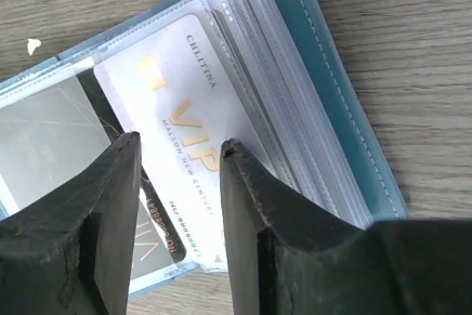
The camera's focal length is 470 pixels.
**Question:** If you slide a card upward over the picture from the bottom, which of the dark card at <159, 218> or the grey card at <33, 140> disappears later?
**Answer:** the grey card

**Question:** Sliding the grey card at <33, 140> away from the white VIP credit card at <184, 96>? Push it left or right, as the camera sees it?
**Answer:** left

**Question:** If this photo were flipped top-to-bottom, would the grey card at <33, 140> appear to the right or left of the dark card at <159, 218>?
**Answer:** left

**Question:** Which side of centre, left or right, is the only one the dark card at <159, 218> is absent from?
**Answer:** right

